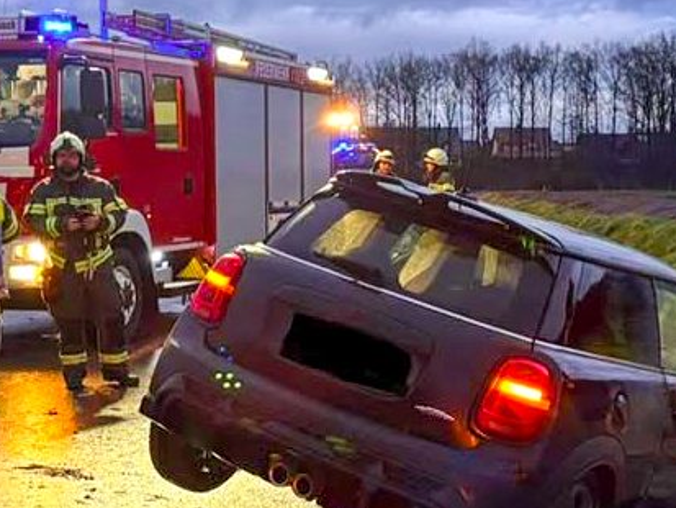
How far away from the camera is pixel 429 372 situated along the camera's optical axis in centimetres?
477

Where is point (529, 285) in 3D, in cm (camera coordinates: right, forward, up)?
(69, 497, -12)

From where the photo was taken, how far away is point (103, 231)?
30.8 feet

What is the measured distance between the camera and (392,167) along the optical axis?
44.0 feet

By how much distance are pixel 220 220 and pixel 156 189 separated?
151 centimetres

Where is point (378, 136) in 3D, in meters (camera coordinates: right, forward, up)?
(1.97, 66.14, 5.64)

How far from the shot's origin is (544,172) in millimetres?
76536

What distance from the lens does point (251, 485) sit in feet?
22.2

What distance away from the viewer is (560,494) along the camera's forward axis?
468 cm

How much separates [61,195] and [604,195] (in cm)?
3153

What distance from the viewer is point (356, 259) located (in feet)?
17.2

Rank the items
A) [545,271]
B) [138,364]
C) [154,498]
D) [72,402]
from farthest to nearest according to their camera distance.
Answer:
[138,364], [72,402], [154,498], [545,271]

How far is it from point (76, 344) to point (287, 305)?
14.9ft

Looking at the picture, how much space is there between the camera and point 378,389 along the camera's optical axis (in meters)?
4.87

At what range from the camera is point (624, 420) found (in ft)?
16.6

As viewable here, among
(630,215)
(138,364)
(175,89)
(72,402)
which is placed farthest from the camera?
(630,215)

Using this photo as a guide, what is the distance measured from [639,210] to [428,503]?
24950mm

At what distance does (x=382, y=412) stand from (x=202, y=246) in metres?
8.86

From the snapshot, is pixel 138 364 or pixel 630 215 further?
pixel 630 215

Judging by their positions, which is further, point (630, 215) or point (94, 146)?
point (630, 215)

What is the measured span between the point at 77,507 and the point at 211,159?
303 inches

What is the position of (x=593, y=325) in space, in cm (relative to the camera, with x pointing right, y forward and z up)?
(96, 516, -27)

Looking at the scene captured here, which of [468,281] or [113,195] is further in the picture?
[113,195]
